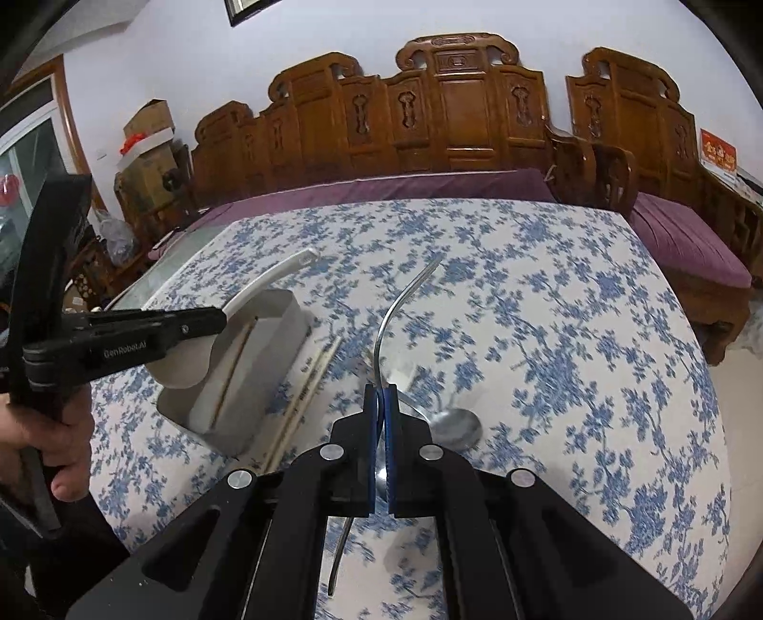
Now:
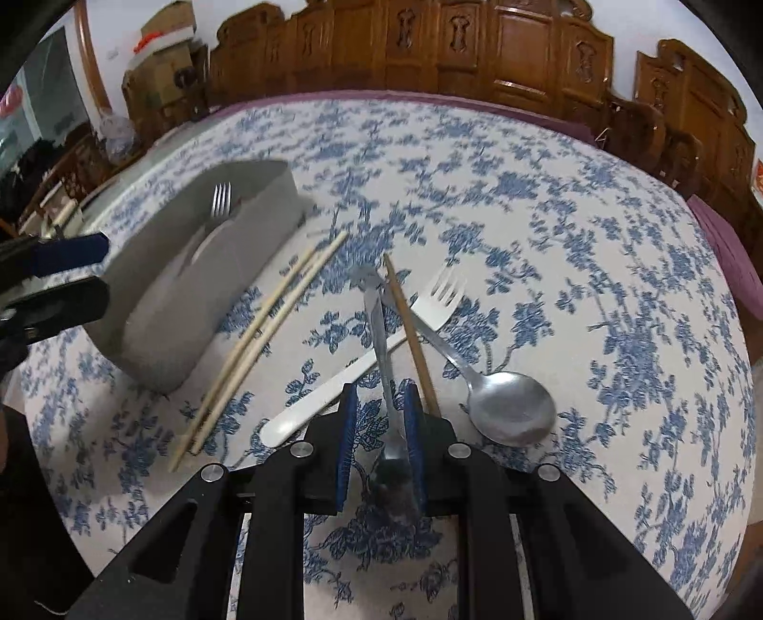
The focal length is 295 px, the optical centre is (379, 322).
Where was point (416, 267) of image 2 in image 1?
[388, 354]
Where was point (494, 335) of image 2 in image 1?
[441, 388]
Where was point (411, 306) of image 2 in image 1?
[387, 380]
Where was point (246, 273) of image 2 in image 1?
[279, 373]
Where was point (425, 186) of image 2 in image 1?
[391, 289]
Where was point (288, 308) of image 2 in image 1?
[312, 393]
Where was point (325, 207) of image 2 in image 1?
[323, 319]
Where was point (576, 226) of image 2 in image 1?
[506, 291]
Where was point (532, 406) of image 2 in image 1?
[463, 425]
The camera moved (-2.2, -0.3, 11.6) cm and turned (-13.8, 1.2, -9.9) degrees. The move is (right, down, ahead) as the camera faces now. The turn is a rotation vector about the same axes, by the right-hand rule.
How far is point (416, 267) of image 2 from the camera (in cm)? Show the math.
In image 1: (388, 354)
Lens distortion: small
With the camera's turn undone = (388, 354) rotated by (13.8, -1.2, 9.9) degrees = (382, 283)
Disparity in x = 382 − 416 = -34 px
Pixels from centre = 382 − 379 = 3 px
Depth = (focal length × move right − pixels from centre × move ahead) ÷ disparity = (295 × (-2.2) − 3 × 11.6) ÷ (-34) = (-649 − 34.8) ÷ (-34) = -683.8 ÷ (-34) = 20.1 cm
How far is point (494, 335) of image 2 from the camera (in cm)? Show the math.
In image 1: (441, 388)
Lens distortion: small
With the camera's turn undone = (441, 388) rotated by (13.8, -1.2, 9.9) degrees = (427, 325)
Disparity in x = 427 − 494 = -67 px
Pixels from centre = 427 − 379 = 48 px
Depth = (focal length × move right − pixels from centre × move ahead) ÷ disparity = (295 × (-2.2) − 48 × 11.6) ÷ (-67) = (-649 − 556.8) ÷ (-67) = -1205.8 ÷ (-67) = 18.0 cm
